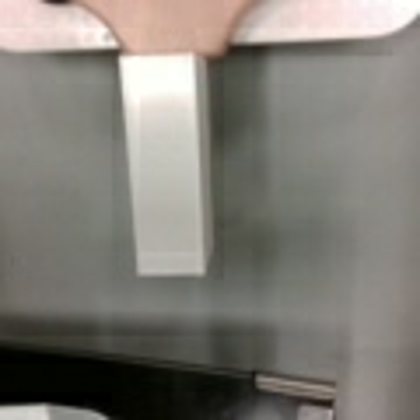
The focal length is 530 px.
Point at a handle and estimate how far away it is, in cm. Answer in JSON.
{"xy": [166, 166], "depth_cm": 14.3}
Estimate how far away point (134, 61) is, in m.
0.138
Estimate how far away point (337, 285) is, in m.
0.226
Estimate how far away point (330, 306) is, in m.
0.228
